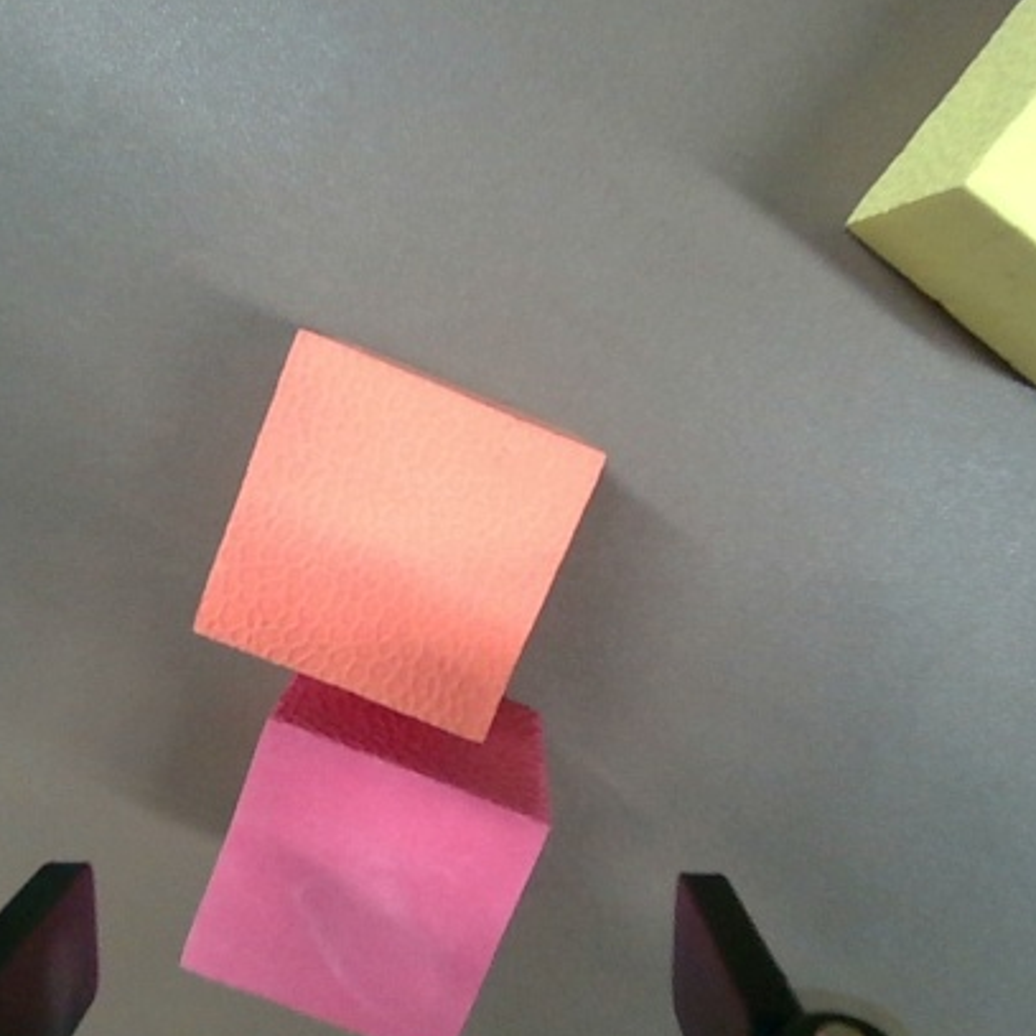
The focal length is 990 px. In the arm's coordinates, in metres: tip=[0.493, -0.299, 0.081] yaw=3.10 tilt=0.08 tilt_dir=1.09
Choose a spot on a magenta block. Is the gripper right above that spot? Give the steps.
Magenta block: at (385, 833)
Going straight down, the gripper lands at: (401, 839)
Gap right in the image ≈ -0.003 m
Gap up in the image ≈ 0.002 m
Image right, in the arm's axes = (cos(yaw), sin(yaw)) = (cos(3.10), sin(3.10)) = (-0.999, 0.042)
Image up, in the arm's axes = (-sin(yaw), cos(yaw)) = (-0.042, -0.999)
Move = gap right * image right + gap up * image up = -0.003 * (-0.999, 0.042) + 0.002 * (-0.042, -0.999) = (0.003, -0.002) m
Goal = tip + move = (0.493, -0.299) + (0.003, -0.002) = (0.496, -0.301) m
Distance to move = sqrt(0.003^2 + (-0.002)^2) = 0.004 m
Lined up (within 0.02 m)? 0.004 < 0.02, so yes
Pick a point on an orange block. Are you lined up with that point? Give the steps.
Orange block: at (403, 520)
Going straight down, the gripper lands at: (401, 839)
Gap right in the image ≈ 0.002 m
Gap up in the image ≈ 0.064 m
Image right, in the arm's axes = (cos(yaw), sin(yaw)) = (cos(3.10), sin(3.10)) = (-0.999, 0.042)
Image up, in the arm's axes = (-sin(yaw), cos(yaw)) = (-0.042, -0.999)
Move = gap right * image right + gap up * image up = 0.002 * (-0.999, 0.042) + 0.064 * (-0.042, -0.999) = (-0.005, -0.064) m
Goal = tip + move = (0.493, -0.299) + (-0.005, -0.064) = (0.488, -0.363) m
Distance to move = sqrt((-0.005)^2 + (-0.064)^2) = 0.064 m
Lined up (within 0.02 m)? 0.064 >= 0.02, so no
